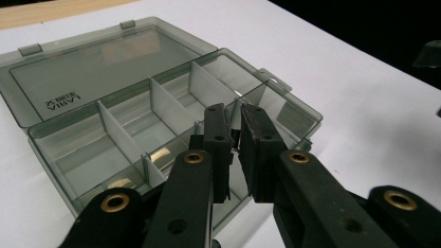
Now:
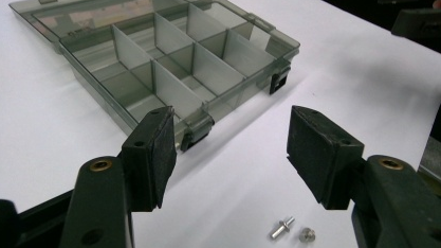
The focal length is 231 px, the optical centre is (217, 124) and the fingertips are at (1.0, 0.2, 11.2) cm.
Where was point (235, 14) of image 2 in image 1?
[244, 70]
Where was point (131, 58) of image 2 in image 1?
[121, 140]
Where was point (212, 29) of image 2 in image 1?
[217, 93]
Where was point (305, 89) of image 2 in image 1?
[325, 164]
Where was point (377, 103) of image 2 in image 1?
[409, 179]
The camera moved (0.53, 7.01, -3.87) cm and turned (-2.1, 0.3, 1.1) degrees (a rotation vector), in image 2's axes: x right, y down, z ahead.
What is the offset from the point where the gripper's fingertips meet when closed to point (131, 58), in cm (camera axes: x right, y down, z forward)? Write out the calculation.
Same point in image 1: (121, 140)
Lens distortion: small
With the camera's turn undone = (121, 140) rotated by (2.1, -0.3, -1.1) degrees = (120, 133)
Disparity in y = 133 - 58 = 75 px
Pixels from centre = 133 - 124 = 9 px
Depth = (focal length * move down - pixels from centre * move ahead) / disparity = (231 * 7.01 - 9 * (-3.87)) / 75 = (1619.31 - (-34.83)) / 75 = 1654.14 / 75 = 22.1 cm
Right of the camera = (x - centre x) * depth / focal length = (131 - 217) * 22.1 / 231 = -8.2 cm
Down from the camera = (y - centre y) * depth / focal length = (58 - 124) * 22.1 / 231 = -6.3 cm
From the fingertips = (right, down, depth) - fingertips = (-8.2, -6.3, 22.1) - (1.0, 0.2, 11.2) = (-9.2, -6.5, 10.9) cm
Is that point where the fingertips would close? no
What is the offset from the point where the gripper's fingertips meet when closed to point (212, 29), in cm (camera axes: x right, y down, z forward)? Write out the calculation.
Same point in image 1: (217, 93)
Lens distortion: small
With the camera's turn undone = (217, 93) rotated by (2.1, -0.3, -1.1) degrees = (215, 84)
Disparity in y = 84 - 29 = 55 px
Pixels from centre = 84 - 124 = -40 px
Depth = (focal length * move down - pixels from centre * move ahead) / disparity = (231 * 7.01 - (-40) * (-3.87)) / 55 = (1619.31 - 154.8) / 55 = 1464.51 / 55 = 26.6 cm
Right of the camera ~ -0.7 cm
Down from the camera ~ -11.0 cm
From the fingertips = (right, down, depth) - fingertips = (-0.7, -11.0, 26.6) - (1.0, 0.2, 11.2) = (-1.7, -11.2, 15.4) cm
Is that point where the fingertips would close? no
